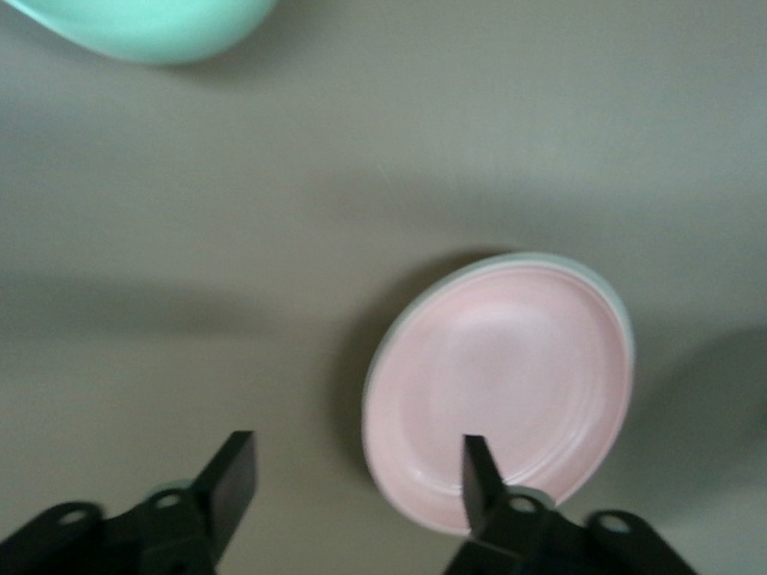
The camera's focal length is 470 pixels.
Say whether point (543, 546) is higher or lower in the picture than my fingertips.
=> Lower.
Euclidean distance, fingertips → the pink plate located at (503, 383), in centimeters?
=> ~17.7 centimetres.
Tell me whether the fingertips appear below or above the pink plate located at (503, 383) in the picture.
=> Below.
